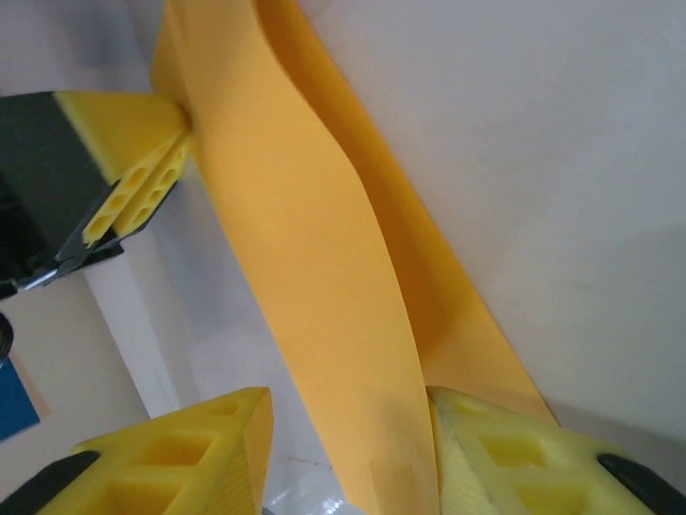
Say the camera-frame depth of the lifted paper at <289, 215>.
137 millimetres

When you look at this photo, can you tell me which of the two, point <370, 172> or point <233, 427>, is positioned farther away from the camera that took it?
point <370, 172>

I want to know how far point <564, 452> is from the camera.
64 millimetres

